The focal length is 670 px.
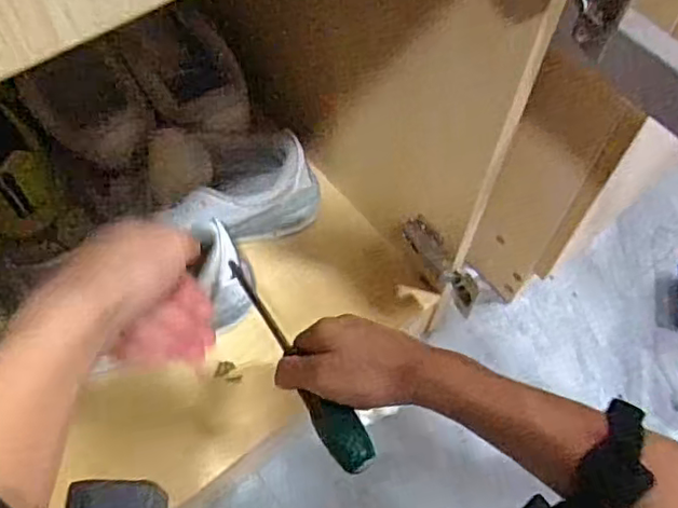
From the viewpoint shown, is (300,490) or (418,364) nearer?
(418,364)

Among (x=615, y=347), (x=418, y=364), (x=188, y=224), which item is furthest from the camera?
(x=615, y=347)

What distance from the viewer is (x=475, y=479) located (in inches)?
26.77

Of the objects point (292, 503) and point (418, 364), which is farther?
point (292, 503)

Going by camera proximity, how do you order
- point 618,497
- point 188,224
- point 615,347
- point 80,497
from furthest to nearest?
point 615,347 > point 188,224 > point 618,497 > point 80,497

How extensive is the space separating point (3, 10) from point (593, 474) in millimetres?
355

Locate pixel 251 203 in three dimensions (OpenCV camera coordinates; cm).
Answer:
(-8.0, -4.7, 61.9)

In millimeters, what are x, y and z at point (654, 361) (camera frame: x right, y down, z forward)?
(353, 120, 734)

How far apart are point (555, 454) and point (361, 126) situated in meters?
0.351

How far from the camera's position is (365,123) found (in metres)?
0.615

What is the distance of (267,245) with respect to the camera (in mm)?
682

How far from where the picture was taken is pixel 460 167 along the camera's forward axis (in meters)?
0.515

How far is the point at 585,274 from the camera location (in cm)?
78.4

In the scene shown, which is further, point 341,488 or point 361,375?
point 341,488

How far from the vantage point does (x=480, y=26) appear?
1.300ft

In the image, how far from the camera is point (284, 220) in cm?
66.0

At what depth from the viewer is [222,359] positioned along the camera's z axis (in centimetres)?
63.2

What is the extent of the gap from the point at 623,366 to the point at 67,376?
0.624 m

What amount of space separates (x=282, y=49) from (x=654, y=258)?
1.661ft

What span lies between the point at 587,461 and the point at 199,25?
1.662 feet

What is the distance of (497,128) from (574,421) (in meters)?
0.195

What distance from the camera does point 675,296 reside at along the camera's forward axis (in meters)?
0.759

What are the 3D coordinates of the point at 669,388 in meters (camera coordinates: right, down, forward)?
(0.364, 0.148, 0.723)
